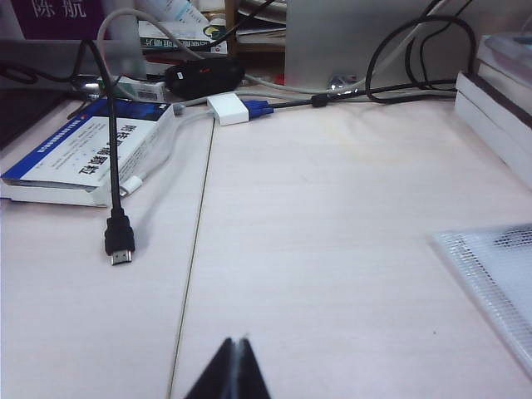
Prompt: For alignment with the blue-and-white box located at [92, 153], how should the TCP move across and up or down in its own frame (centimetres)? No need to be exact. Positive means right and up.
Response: [-16, -5]

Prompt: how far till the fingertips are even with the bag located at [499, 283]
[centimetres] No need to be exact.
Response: 14

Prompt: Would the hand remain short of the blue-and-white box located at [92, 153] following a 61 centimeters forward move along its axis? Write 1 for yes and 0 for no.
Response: 0

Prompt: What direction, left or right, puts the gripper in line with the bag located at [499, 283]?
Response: right

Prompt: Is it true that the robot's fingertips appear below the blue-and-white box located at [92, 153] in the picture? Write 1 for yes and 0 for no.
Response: 1

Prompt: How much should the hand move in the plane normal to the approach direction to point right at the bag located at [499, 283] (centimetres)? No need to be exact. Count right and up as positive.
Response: [17, -10]

